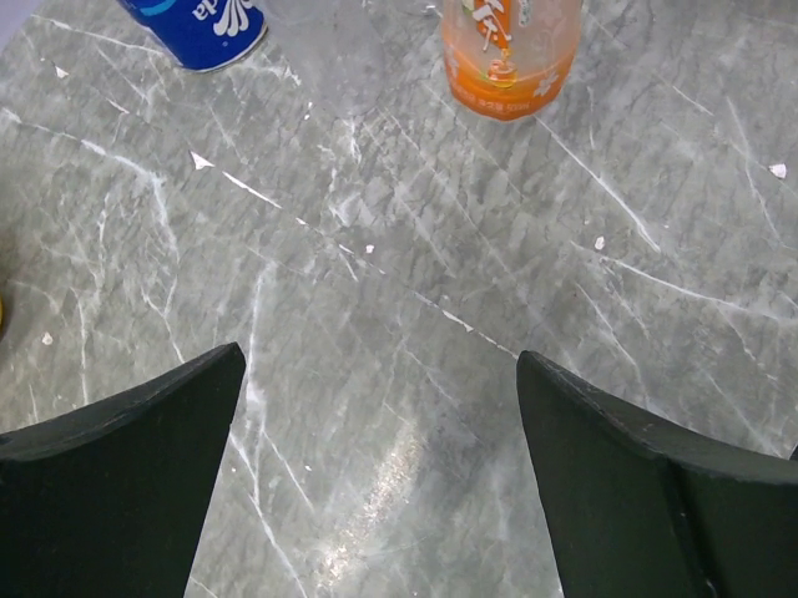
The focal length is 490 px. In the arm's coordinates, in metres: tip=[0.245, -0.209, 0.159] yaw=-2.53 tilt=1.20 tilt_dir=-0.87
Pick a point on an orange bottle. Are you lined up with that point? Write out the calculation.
Orange bottle: at (511, 49)
Where the gripper would land, going straight down: (444, 407)
Offset right in the picture: about 0.048 m
Offset up in the picture: about 0.146 m
Picture right, in the arm's axes = (cos(yaw), sin(yaw)) = (cos(-2.53), sin(-2.53)) = (-0.819, -0.574)
Picture up, in the arm's axes = (-sin(yaw), cos(yaw)) = (0.574, -0.819)
Move = offset right * picture right + offset up * picture up = 0.048 * (-0.819, -0.574) + 0.146 * (0.574, -0.819) = (0.044, -0.147) m
Goal = tip + move = (0.245, -0.209) + (0.044, -0.147) = (0.289, -0.356) m
Distance to move = sqrt(0.044^2 + (-0.147)^2) = 0.153 m
Lined up (within 0.02 m)? 0.153 >= 0.02, so no
